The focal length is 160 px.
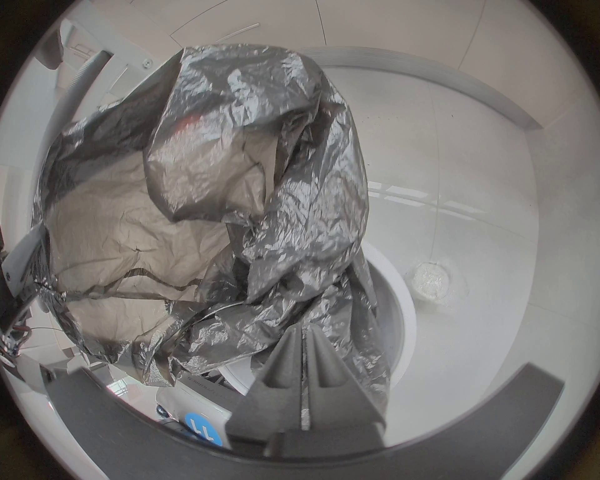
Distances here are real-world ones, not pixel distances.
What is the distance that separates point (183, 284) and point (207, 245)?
0.06 m

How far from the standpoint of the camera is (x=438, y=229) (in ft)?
1.02

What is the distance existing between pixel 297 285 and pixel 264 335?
4.7 centimetres

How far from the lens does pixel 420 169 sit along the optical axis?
32.2 cm

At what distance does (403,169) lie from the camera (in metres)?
0.33

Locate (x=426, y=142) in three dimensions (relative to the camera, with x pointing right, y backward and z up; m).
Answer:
(0.331, -0.315, 0.257)

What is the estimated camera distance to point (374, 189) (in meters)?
0.35

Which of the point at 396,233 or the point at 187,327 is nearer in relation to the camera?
the point at 187,327

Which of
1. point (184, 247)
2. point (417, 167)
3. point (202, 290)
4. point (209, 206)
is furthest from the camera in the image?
point (417, 167)

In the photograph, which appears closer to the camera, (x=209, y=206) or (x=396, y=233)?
(x=209, y=206)

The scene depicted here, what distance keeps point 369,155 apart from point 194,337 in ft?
1.54

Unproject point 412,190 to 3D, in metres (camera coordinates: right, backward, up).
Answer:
(0.269, -0.328, 0.120)

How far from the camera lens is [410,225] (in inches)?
12.99

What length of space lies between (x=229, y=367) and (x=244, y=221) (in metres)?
0.18

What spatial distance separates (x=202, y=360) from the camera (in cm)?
10.5

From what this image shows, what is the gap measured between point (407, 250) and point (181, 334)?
42.7 centimetres

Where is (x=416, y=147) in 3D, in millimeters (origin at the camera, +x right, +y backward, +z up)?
(299, -324, 239)

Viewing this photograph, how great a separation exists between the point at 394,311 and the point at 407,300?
0.02 m

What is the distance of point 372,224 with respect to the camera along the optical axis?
35.3cm

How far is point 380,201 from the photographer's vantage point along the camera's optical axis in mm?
348

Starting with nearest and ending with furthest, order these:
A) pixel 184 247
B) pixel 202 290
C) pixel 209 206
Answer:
pixel 209 206, pixel 184 247, pixel 202 290

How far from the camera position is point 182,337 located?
0.13 metres

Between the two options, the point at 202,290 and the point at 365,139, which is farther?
the point at 365,139
